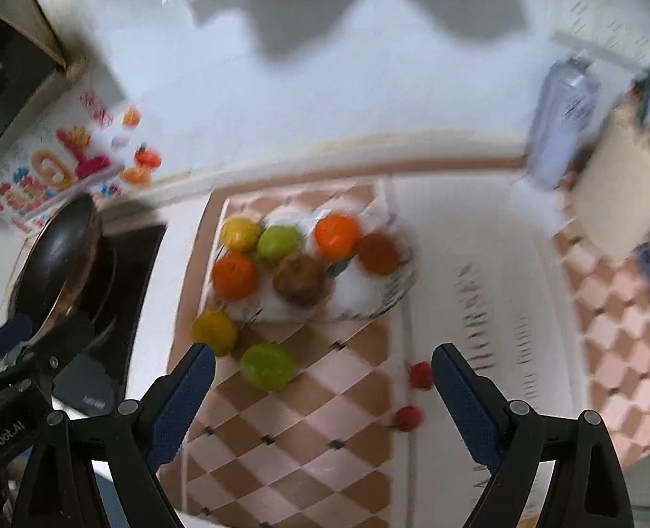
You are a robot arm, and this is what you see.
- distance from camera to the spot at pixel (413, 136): 0.438 m
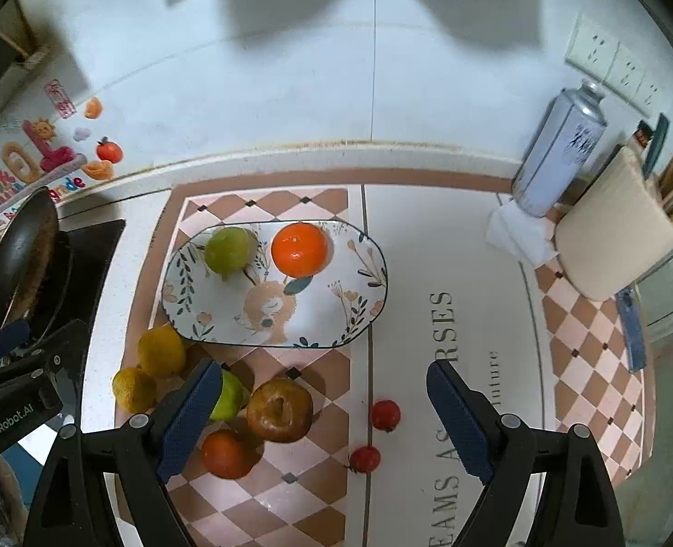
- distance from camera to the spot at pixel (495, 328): 0.304 m
